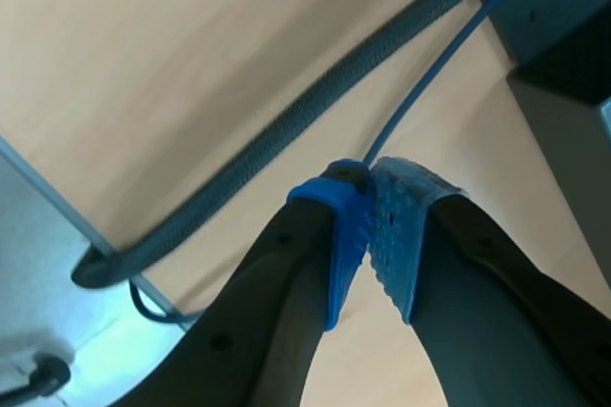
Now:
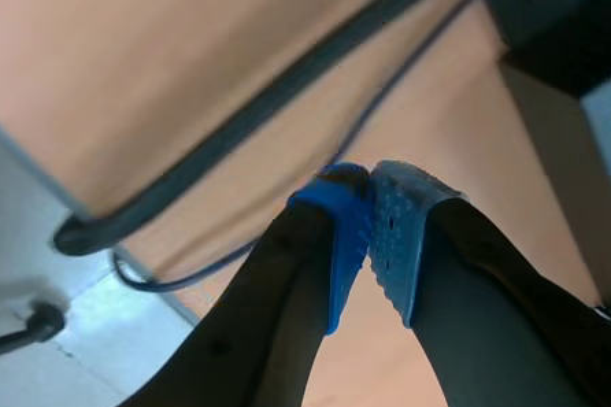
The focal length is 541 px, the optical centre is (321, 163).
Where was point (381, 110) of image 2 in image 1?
[397, 131]
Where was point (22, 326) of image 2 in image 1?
[25, 381]
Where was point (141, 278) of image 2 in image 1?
[162, 311]
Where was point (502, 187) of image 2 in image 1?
[518, 204]
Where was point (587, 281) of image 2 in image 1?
[607, 297]
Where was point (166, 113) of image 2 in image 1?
[186, 141]
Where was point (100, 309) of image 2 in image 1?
[106, 359]
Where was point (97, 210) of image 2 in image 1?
[118, 242]
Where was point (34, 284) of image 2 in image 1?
[39, 336]
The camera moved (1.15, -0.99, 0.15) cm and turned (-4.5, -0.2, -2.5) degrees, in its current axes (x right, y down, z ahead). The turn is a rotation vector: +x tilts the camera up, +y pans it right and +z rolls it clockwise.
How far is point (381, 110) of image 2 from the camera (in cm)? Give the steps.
In image 1: (397, 131)
Lens distortion: small
Without the rotation = (397, 131) rotated by (4.5, 0.2, 2.5) degrees = (402, 91)
Parallax in x = 402 - 381 = 21 px
Pixels from centre = 402 - 321 = 81 px
Depth = (focal length · move right - pixels from centre · move ahead) / parallax = (541 · 1.15 - 81 · 0.15) / 21 = (622.15 - 12.15) / 21 = 610 / 21 = 29.0 cm
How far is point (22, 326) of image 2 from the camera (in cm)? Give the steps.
In image 1: (25, 381)
Lens distortion: small
Without the rotation = (25, 381) rotated by (4.5, 0.2, 2.5) degrees = (27, 320)
Parallax in y = 320 - 326 = -6 px, too small to triangulate
Depth ≈ 106.5 cm
